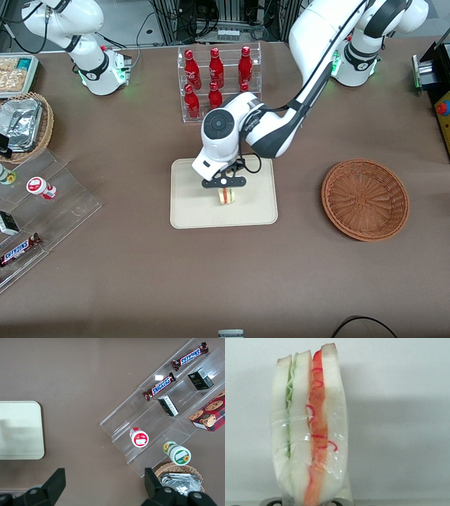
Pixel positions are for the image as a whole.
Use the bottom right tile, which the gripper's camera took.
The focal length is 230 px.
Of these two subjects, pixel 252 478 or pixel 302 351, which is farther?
pixel 252 478

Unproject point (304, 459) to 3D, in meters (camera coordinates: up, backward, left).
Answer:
(-0.021, -0.129, 0.018)

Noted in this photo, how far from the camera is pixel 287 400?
14.9cm

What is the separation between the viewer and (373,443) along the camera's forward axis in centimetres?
28.1

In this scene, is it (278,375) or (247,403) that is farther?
(247,403)

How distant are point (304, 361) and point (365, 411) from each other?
4.81 inches

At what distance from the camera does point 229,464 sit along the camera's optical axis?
0.283m

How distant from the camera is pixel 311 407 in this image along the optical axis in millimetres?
144

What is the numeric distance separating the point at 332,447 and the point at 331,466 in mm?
11

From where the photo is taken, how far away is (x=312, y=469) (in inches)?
4.96

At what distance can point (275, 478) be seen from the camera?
290mm

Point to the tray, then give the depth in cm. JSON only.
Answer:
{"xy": [424, 386], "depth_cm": 26.5}

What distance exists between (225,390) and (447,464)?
0.910ft

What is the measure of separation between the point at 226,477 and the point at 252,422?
0.265 ft

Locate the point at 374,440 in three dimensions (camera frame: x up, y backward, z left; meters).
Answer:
(-0.022, -0.280, -0.044)

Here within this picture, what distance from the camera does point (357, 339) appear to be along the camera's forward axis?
249 millimetres

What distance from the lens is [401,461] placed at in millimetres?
288

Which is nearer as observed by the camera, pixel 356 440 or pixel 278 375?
pixel 278 375
